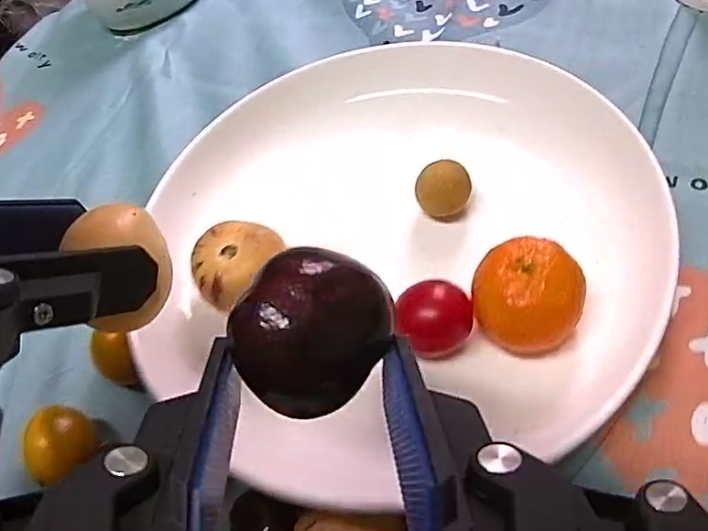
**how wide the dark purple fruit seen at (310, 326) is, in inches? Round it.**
1 in.

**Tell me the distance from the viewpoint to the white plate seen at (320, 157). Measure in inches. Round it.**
13 in.

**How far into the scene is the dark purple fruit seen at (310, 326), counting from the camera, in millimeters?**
104 mm.

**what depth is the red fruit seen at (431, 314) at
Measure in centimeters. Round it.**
21 cm.

